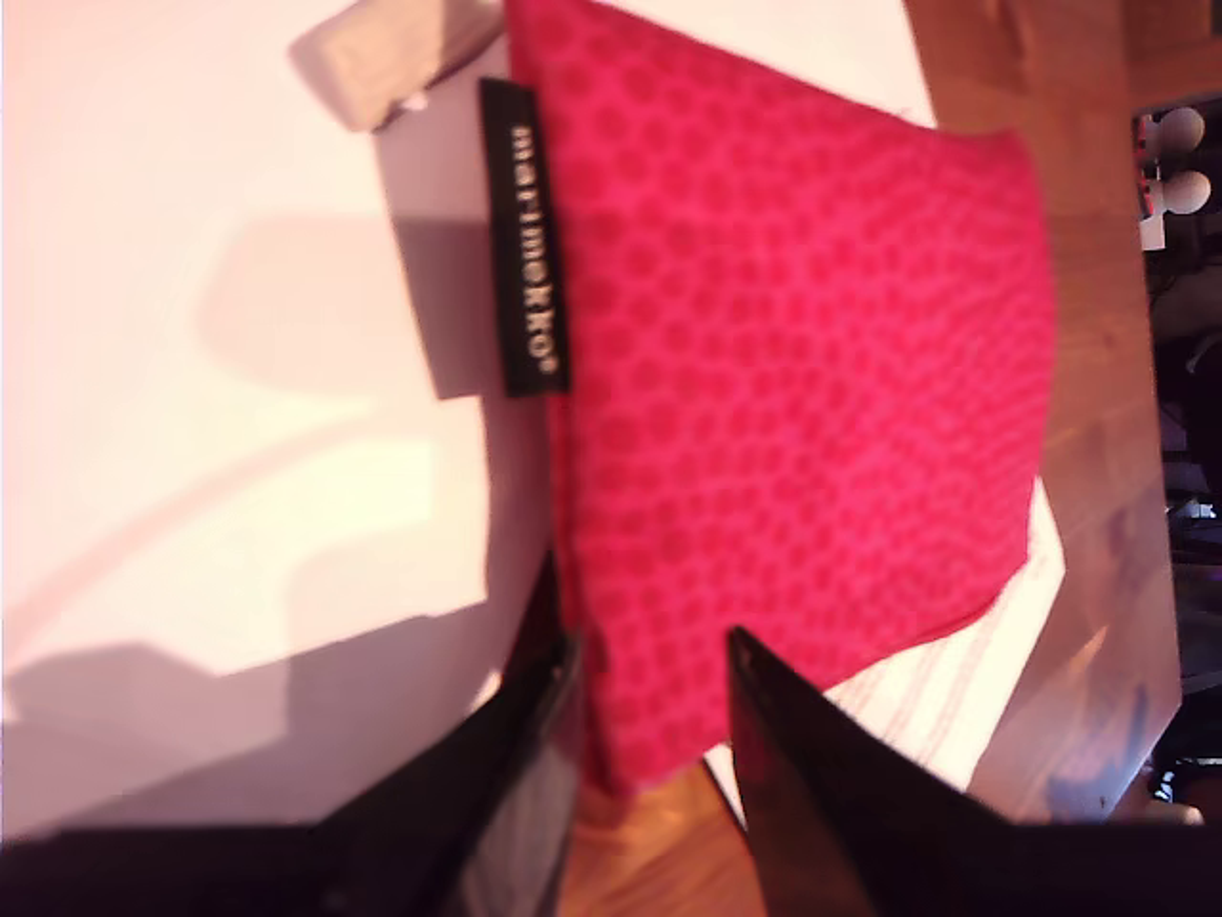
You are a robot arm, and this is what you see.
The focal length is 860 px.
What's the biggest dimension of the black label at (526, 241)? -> 49 mm
